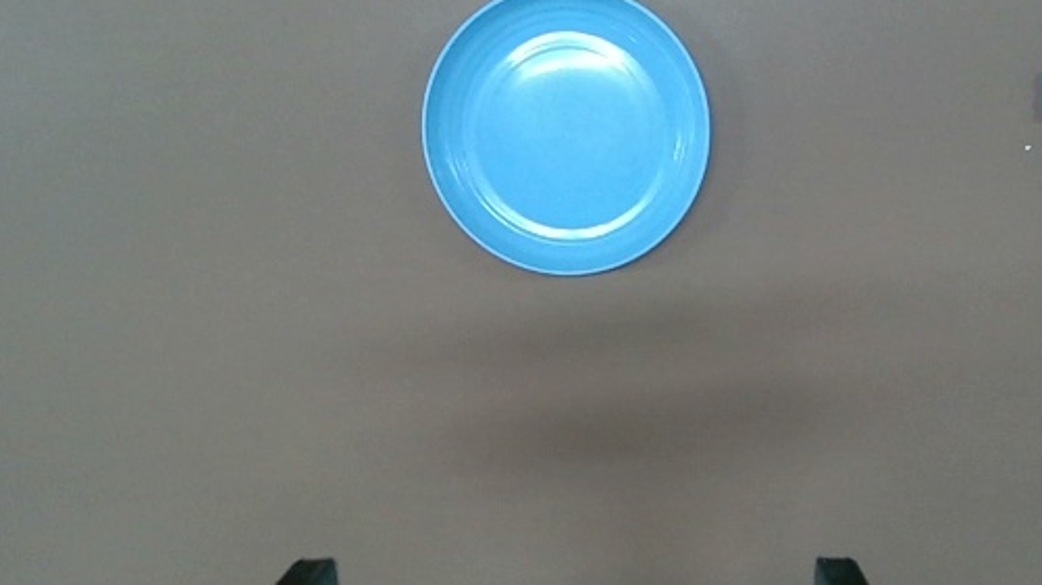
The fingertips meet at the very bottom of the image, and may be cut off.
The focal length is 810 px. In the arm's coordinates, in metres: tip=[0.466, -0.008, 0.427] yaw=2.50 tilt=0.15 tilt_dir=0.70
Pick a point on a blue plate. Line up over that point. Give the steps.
Blue plate: at (566, 132)
Spot straight below the gripper: (636, 218)
Offset right in the picture: about -0.048 m
Offset up in the picture: about 0.061 m
Picture right, in the arm's axes = (cos(yaw), sin(yaw)) = (cos(2.50), sin(2.50)) = (-0.801, 0.598)
Picture up, in the arm's axes = (-sin(yaw), cos(yaw)) = (-0.598, -0.801)
Move = offset right * picture right + offset up * picture up = -0.048 * (-0.801, 0.598) + 0.061 * (-0.598, -0.801) = (0.002, -0.078) m
Target = tip + move = (0.466, -0.008) + (0.002, -0.078) = (0.468, -0.086) m
Distance to move = sqrt(0.002^2 + (-0.078)^2) = 0.078 m
Lined up to begin with (within 0.02 m)? 0.078 >= 0.02, so no
